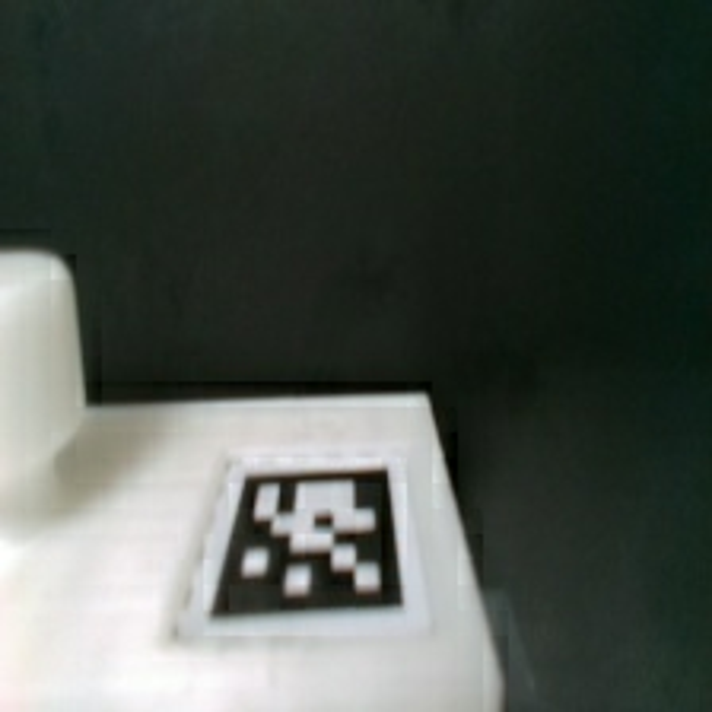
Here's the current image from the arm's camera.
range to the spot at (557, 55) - 8 centimeters.
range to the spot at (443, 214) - 8 centimeters.
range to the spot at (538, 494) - 9 centimeters.
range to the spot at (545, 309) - 9 centimeters.
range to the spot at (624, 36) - 8 centimeters.
